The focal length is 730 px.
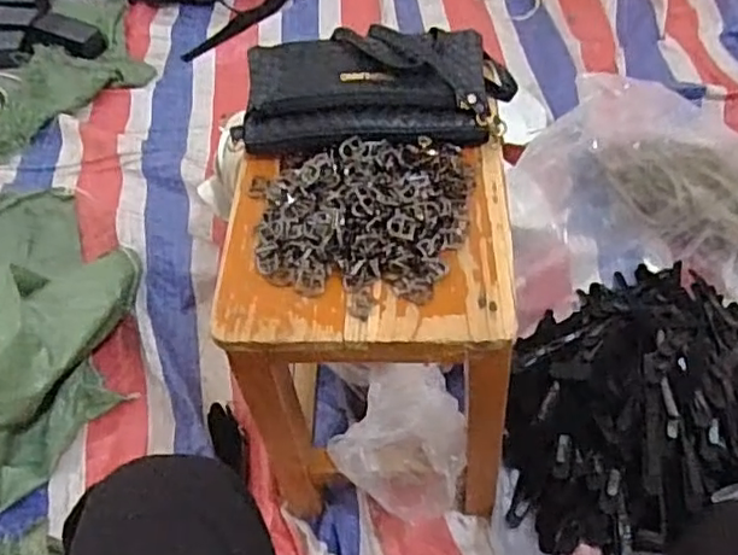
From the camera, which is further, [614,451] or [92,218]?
[92,218]

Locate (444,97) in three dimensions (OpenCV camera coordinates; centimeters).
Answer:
(6.3, -15.1, 60.9)

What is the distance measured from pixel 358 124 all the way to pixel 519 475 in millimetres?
449

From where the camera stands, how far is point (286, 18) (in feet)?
4.619

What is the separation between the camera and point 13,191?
113.2 centimetres

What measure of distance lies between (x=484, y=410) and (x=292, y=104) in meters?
0.304

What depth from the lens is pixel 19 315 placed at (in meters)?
0.836

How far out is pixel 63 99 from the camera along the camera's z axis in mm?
1290

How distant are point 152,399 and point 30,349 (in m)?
0.172

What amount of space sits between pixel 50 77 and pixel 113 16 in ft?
0.721

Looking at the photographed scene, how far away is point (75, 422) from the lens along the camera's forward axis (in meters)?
0.910

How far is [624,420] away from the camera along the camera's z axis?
785 millimetres

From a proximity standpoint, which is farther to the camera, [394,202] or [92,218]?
[92,218]

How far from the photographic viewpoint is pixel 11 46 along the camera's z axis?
1388mm

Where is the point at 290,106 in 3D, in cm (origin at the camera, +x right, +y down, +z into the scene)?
(-6.6, -14.3, 61.0)

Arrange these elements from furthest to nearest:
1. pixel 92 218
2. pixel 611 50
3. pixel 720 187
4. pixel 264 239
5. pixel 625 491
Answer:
pixel 611 50 > pixel 92 218 > pixel 720 187 > pixel 625 491 > pixel 264 239

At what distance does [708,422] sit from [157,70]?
3.592ft

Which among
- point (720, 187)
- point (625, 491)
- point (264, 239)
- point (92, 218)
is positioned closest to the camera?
point (264, 239)

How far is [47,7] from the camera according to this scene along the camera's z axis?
148.1cm

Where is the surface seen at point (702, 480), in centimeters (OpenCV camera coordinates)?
(34.2, 20.8, 74.4)

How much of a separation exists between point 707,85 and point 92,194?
0.996m

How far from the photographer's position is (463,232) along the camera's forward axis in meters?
0.562

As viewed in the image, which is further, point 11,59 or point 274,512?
point 11,59
